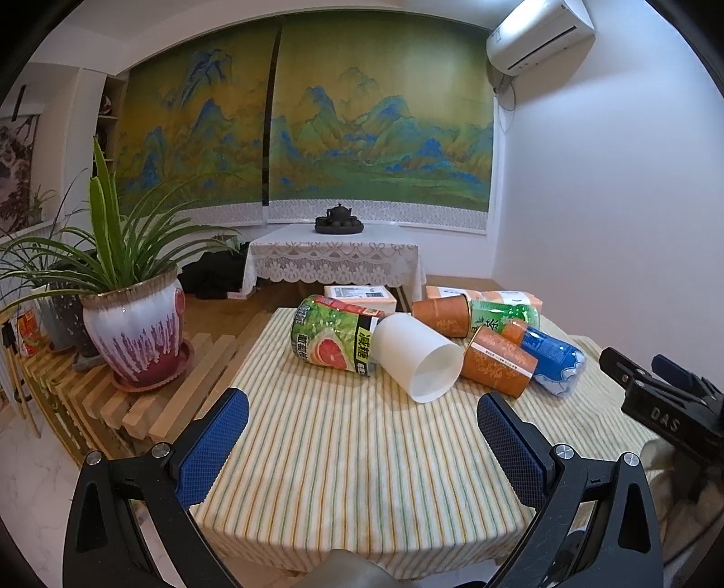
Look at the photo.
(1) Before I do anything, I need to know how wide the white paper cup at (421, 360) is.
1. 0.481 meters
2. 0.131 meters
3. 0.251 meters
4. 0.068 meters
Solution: 4
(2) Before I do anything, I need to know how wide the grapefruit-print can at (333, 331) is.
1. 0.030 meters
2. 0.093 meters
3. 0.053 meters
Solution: 2
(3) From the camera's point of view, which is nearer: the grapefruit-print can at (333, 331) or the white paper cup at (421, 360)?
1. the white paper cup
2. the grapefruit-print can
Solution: 1
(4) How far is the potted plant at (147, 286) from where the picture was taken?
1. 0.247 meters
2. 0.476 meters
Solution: 1
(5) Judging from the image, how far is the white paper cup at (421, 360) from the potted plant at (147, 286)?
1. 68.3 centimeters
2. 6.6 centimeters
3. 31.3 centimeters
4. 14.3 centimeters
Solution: 3
